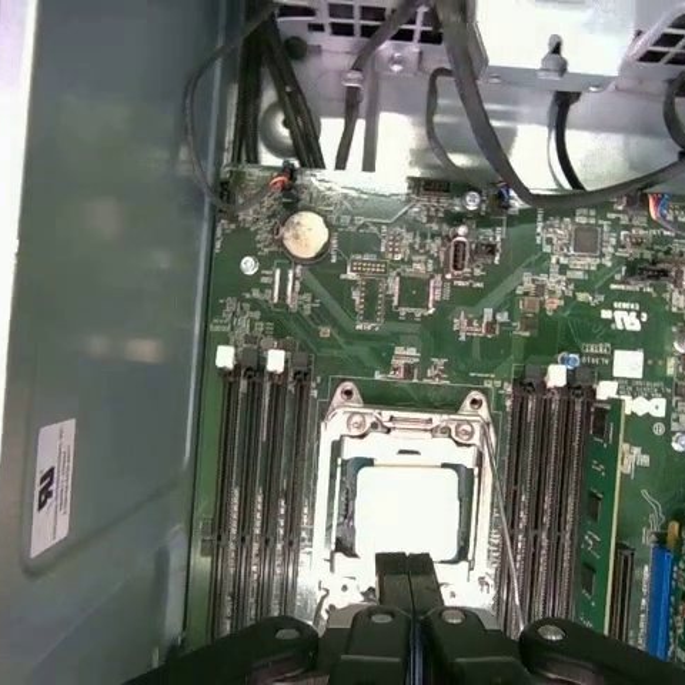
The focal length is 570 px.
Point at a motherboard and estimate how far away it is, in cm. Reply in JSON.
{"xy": [490, 300], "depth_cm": 24.7}
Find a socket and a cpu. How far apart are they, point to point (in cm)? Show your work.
Socket: pixel (407, 423), depth ≈ 23.9 cm
Cpu: pixel (414, 511), depth ≈ 23.7 cm
Difference across the image ≈ 3.7 cm
Depth difference = 23.9 − 23.7 = 0.2 cm
Total distance = √(difference across the image² + depth difference²) = √(3.7² + 0.2²) = 3.7 cm
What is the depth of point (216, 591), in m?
0.242
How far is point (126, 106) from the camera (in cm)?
15.8
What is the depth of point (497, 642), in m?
0.098
